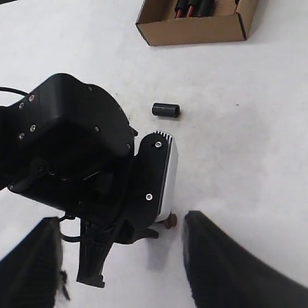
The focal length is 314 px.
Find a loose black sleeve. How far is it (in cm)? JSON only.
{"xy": [166, 111], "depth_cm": 41.8}
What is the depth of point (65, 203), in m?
0.252
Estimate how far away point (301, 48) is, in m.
0.372
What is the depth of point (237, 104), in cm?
38.6
